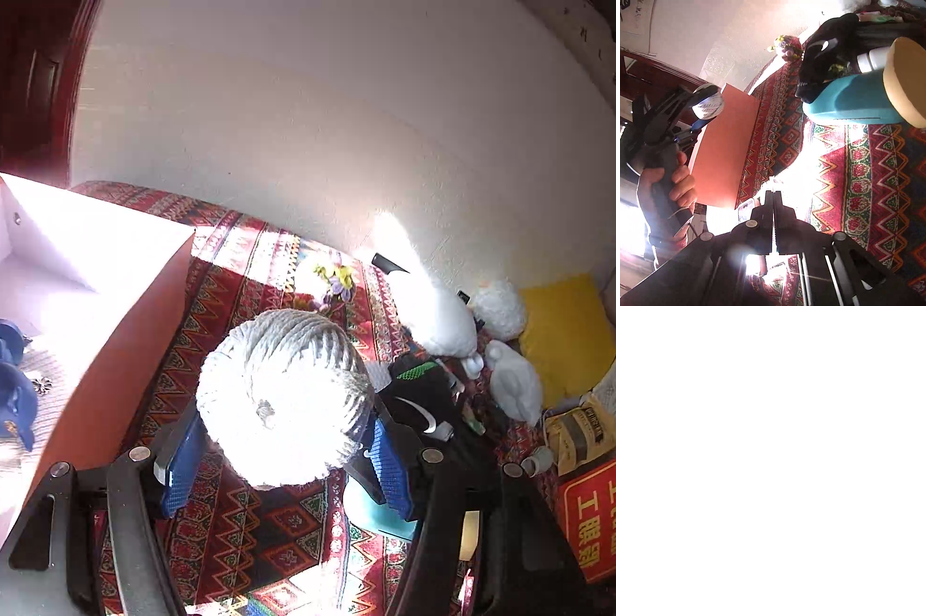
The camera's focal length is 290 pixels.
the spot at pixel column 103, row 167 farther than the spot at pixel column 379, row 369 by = 8 in
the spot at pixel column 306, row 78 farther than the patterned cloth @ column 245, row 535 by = 10 in
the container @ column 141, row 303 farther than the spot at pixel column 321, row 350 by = 3 in
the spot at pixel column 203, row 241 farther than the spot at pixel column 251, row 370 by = 13 in
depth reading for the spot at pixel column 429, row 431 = 11 in
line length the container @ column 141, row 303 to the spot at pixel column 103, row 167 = 25 in
